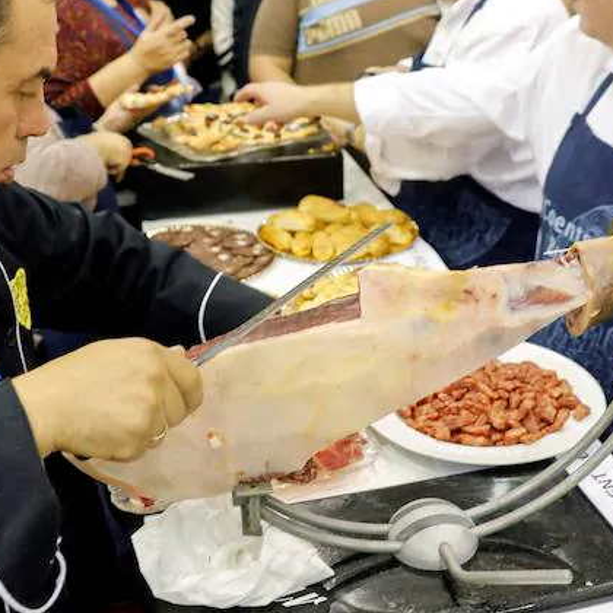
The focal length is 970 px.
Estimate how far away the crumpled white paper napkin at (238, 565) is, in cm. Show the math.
Edge pixels: (139, 572), (317, 549)
True span ≈ 24.8 cm
Apparent span = √((317 - 139)² + (572 - 549)²) = 179 px
Distance from the camera = focal length × true span / apparent span = 970 × 24.8 / 179 = 134.4 cm
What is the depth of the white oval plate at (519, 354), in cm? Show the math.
Edge pixels: (372, 427), (606, 401)
True span ≈ 39.8 cm
Apparent span = √((606 - 372)² + (427 - 401)²) = 235 px
Distance from the camera = focal length × true span / apparent span = 970 × 39.8 / 235 = 164.3 cm
